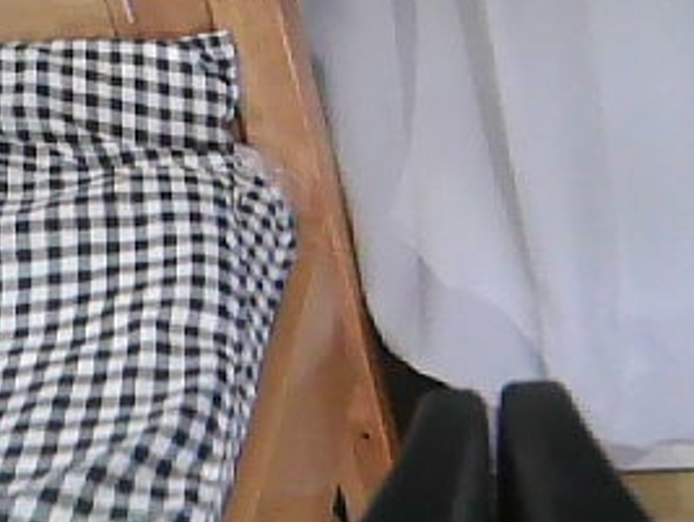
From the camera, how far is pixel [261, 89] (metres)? Close to 1.127 m.
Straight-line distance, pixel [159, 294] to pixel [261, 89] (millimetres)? My estimate is 278 mm.
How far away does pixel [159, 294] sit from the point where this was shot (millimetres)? Somewhere near 915 mm.
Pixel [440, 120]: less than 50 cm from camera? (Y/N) N
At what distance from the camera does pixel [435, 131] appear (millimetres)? The depth is 1215 mm.
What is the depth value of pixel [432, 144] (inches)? It's about 48.0 in away.
